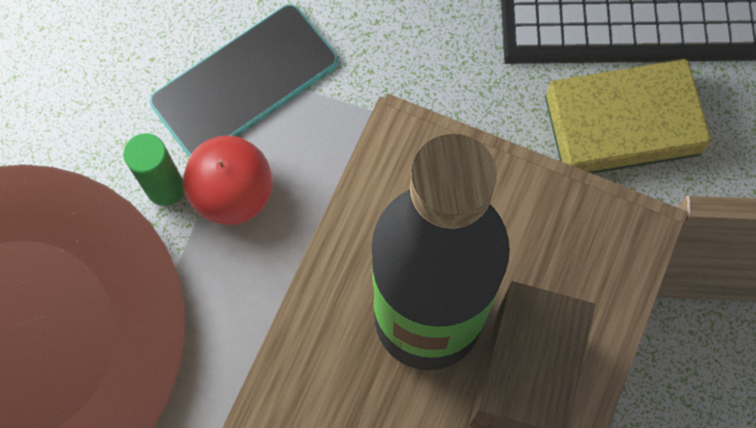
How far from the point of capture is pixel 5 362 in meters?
0.77

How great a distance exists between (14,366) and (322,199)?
25.8 cm

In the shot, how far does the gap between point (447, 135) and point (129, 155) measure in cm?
42.3

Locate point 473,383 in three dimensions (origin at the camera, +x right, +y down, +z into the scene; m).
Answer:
(0.052, 0.093, 0.578)

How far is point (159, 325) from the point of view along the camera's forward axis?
0.77 m

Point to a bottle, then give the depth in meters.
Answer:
(439, 255), 0.413 meters

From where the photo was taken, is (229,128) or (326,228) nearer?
(326,228)

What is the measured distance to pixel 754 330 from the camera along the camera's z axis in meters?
0.78

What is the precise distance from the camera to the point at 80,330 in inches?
30.75

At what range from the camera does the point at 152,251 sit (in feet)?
2.57

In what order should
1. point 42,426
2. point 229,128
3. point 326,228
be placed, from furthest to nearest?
point 229,128
point 42,426
point 326,228

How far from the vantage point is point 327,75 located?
0.85 metres

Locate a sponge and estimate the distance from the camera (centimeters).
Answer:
(628,117), 80.5 centimeters

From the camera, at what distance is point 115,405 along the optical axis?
0.76 metres

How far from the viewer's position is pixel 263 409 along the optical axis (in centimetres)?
57.4

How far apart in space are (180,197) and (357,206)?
249mm

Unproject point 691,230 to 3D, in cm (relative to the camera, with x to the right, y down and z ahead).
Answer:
(18.6, 1.0, 62.9)

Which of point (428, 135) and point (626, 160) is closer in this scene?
point (428, 135)

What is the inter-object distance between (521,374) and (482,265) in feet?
0.34
